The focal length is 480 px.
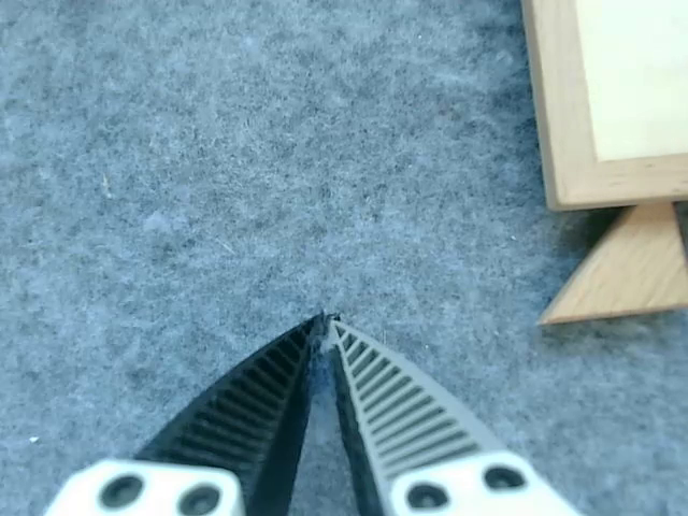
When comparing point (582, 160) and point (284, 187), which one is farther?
point (284, 187)

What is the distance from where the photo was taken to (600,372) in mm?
123

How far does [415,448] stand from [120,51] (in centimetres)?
14.0

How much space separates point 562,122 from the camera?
11.5 cm

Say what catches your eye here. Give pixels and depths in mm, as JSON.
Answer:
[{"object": "wooden triangle", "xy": [629, 274], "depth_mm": 116}]

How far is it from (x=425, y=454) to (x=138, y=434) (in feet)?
0.312

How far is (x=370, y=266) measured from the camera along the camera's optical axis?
13.4 cm

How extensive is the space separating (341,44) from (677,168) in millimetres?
90

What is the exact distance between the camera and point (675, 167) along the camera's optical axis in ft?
0.363

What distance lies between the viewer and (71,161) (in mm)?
147

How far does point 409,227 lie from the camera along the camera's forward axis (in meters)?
0.133

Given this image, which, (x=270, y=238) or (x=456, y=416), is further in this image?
(x=270, y=238)

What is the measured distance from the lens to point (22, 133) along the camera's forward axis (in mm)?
150

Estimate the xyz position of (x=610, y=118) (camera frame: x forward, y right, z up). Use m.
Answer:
(0.118, 0.064, 0.033)

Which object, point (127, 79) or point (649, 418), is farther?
point (127, 79)

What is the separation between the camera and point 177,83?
0.471 ft

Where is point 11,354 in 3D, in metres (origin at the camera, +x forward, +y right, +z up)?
(0.146, -0.100, -0.029)

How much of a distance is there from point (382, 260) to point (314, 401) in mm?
42
